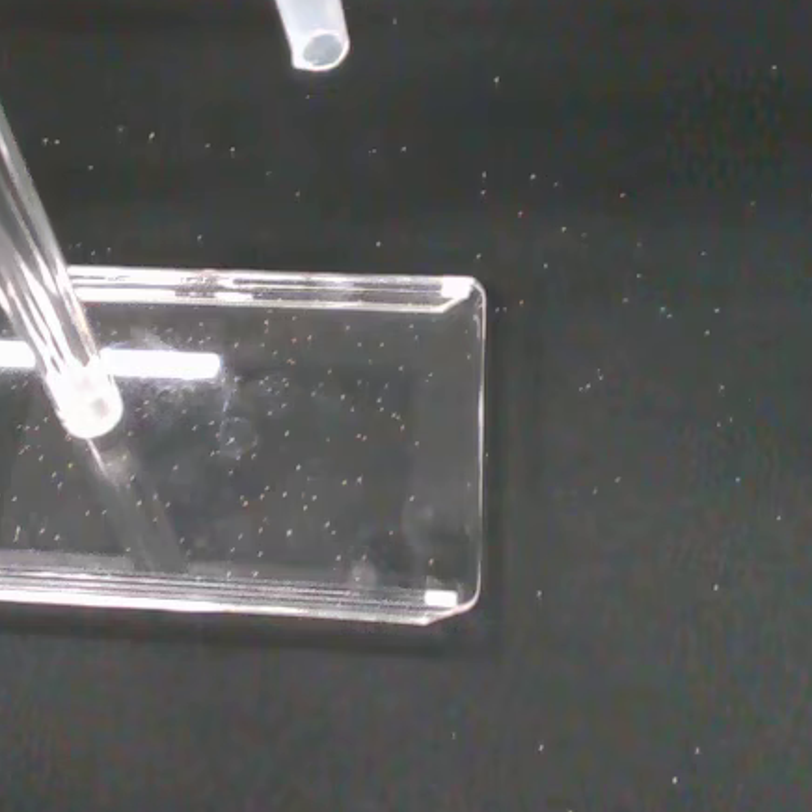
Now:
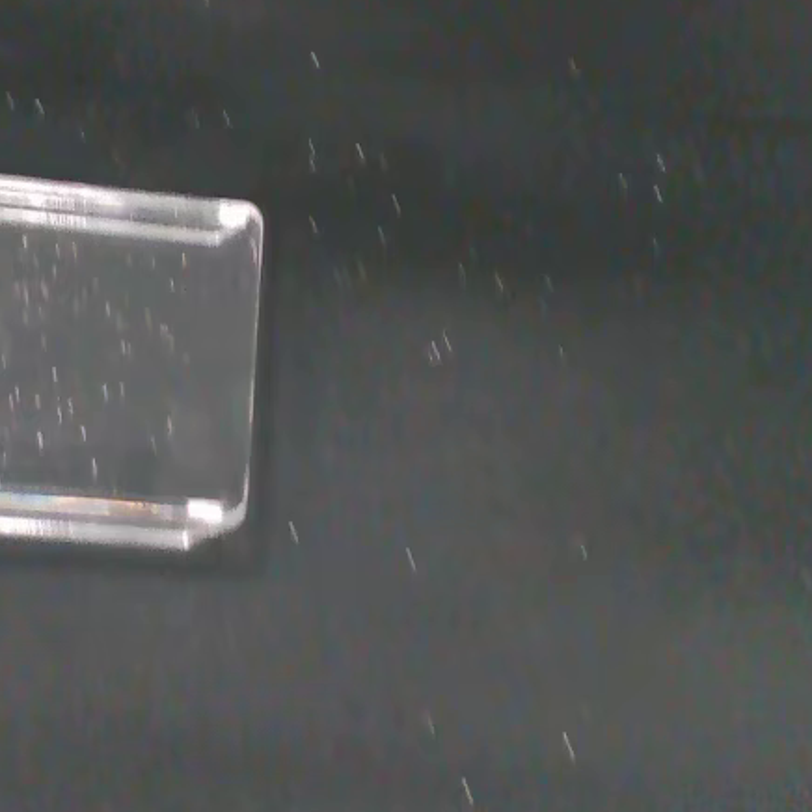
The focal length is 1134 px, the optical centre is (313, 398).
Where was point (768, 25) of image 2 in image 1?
out of view
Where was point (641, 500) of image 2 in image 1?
[797, 566]
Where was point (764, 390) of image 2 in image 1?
out of view
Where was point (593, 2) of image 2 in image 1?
out of view
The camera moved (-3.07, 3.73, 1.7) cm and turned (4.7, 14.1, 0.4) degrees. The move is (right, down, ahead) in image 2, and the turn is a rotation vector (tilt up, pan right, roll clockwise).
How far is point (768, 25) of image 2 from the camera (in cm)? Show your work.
Match in image 1: out of view, so can't triangulate
Depth by eye: about 39.5 cm
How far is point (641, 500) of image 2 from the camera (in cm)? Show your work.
Match in image 1: (797, 566)
Lens distortion: small
Corrected for the turn = (797, 566) rotated by (-4.7, -14.1, -0.4) degrees = (499, 645)
Parallax in y = 645 - 500 = 145 px
Pixels from centre = 645 - 398 = 247 px
Depth = (focal length * move down - pixels from centre * move ahead) / parallax = (1134 * 3.73 - 247 * 1.7) / 145 = (4229.82 - 419.9) / 145 = 3809.92 / 145 = 26.3 cm
